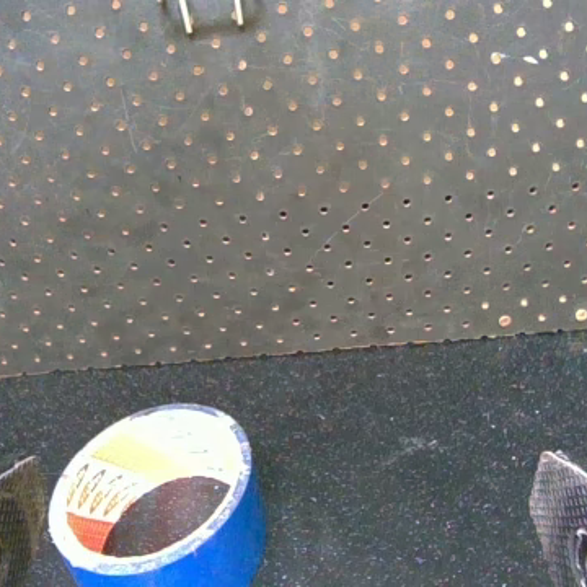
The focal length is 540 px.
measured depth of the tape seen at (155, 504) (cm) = 27.9
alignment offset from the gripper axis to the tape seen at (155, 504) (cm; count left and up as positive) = 7.3, -15.4
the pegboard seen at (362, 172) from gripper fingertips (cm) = 25.6
